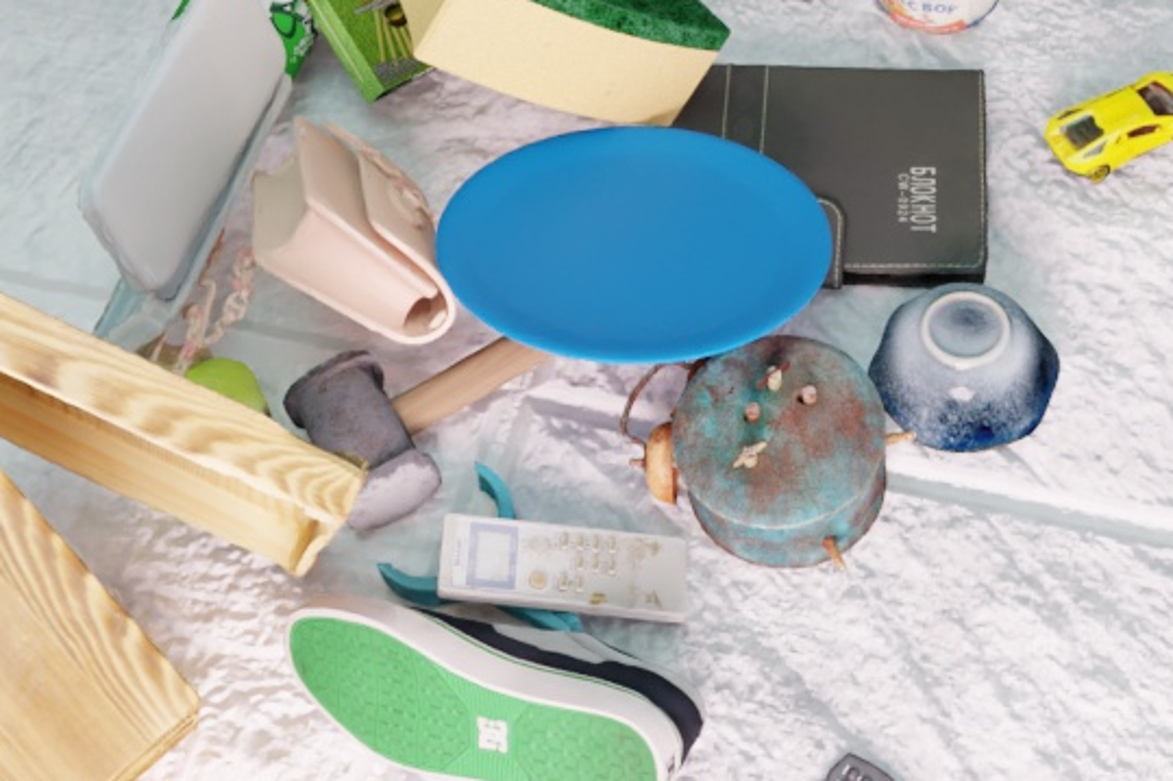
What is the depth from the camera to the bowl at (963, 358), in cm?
114.3
